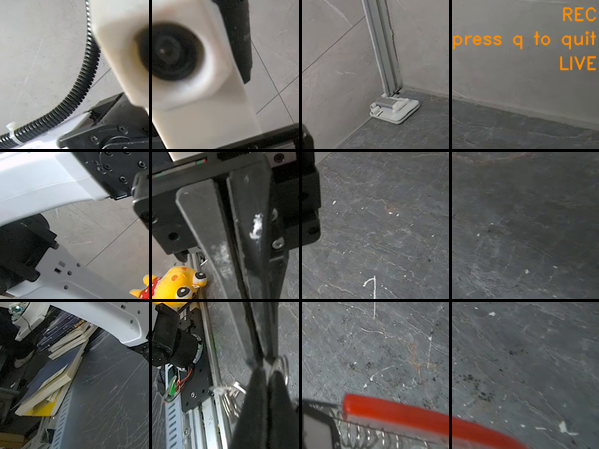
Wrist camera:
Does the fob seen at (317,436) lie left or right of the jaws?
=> Hmm, right.
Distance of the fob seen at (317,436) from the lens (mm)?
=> 69 mm or so.
